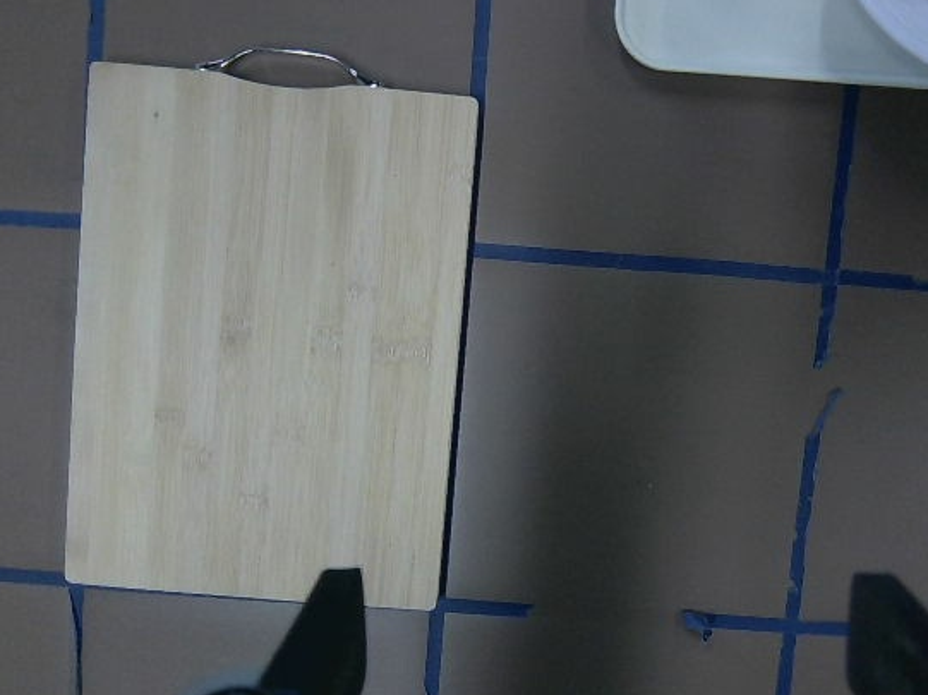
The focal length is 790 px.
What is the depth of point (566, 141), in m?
0.512
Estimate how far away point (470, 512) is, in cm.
53.0
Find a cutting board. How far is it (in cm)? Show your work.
Location: (275, 234)
Opposite edges: (246, 596), (284, 88)
Size in pixels = √((284 - 246)² + (596 - 88)²) = 509 px
True size ≈ 32.8 cm
Depth = focal length · true size / size in pixels = 790 · 32.8 / 509 = 50.9 cm
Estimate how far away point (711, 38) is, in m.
0.505
